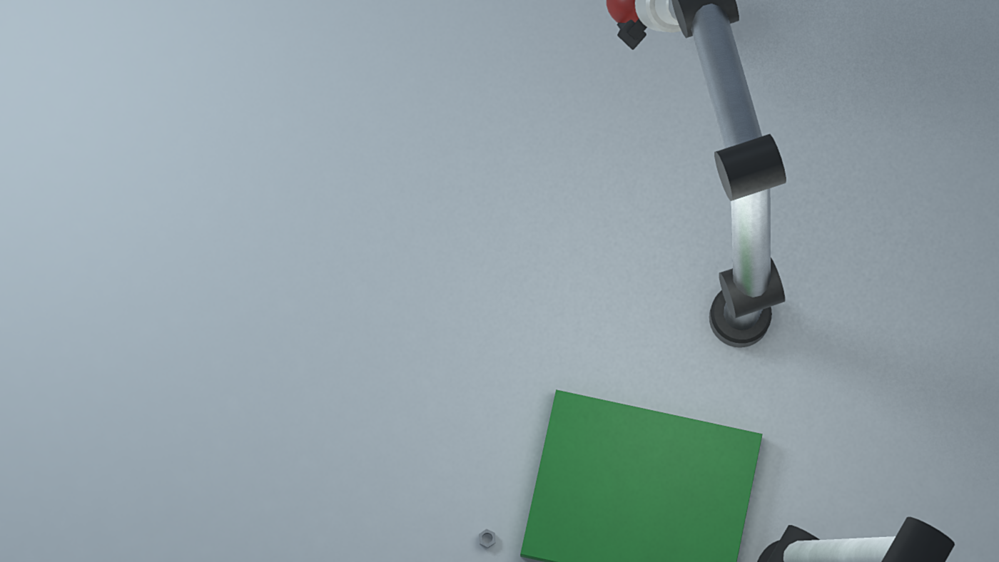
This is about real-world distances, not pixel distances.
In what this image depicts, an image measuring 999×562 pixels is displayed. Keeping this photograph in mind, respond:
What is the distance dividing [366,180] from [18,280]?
438mm

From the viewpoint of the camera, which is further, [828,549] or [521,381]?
[521,381]

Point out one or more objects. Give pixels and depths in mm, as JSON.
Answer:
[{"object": "box", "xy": [638, 486], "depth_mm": 3534}]

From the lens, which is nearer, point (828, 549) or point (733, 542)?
point (828, 549)

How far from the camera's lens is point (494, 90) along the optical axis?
3.659 metres

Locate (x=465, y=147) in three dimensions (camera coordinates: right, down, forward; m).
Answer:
(-0.041, -0.163, 3.644)

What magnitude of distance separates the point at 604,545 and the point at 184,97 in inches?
29.68

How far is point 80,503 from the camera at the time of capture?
3.554 m

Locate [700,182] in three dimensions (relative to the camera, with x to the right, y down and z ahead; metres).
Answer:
(0.245, -0.120, 3.635)

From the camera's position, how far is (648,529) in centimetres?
352.3

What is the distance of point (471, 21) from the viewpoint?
367.7 centimetres

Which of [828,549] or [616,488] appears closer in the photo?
[828,549]

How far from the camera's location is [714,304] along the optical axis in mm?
3569

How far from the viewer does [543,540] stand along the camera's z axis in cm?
352.1

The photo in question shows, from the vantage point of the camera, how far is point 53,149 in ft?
11.955

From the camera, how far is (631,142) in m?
3.646

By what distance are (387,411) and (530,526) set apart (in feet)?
0.733

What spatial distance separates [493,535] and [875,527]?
1.494 feet
